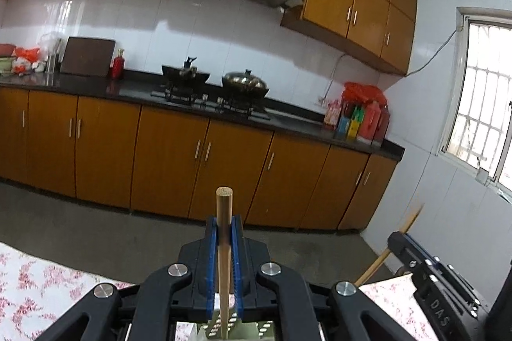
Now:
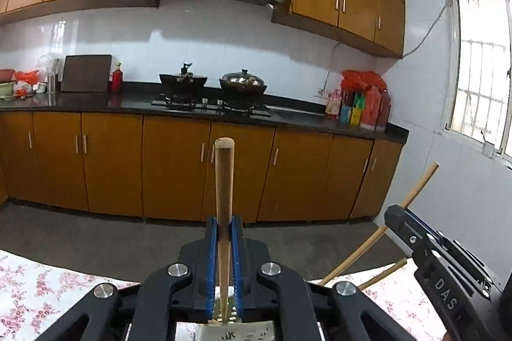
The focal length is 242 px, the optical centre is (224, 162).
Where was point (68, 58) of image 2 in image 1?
[70, 38]
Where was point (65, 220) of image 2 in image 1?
[51, 205]
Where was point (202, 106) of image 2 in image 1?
[202, 102]
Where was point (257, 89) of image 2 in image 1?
[259, 91]
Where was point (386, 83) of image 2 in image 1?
[387, 100]
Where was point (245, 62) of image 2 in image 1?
[249, 63]
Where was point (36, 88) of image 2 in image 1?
[35, 66]
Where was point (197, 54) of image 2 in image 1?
[201, 49]
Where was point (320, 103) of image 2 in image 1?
[319, 112]
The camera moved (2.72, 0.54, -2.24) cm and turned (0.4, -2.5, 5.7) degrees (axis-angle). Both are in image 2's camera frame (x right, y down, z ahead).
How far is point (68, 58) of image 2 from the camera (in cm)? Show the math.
In image 1: (70, 38)
Lens distortion: too large to triangulate
Depth by eye ≈ 146.9 cm
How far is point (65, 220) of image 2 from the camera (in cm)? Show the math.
In image 1: (51, 205)
Lens distortion: too large to triangulate
Depth by eye ≈ 133.9 cm
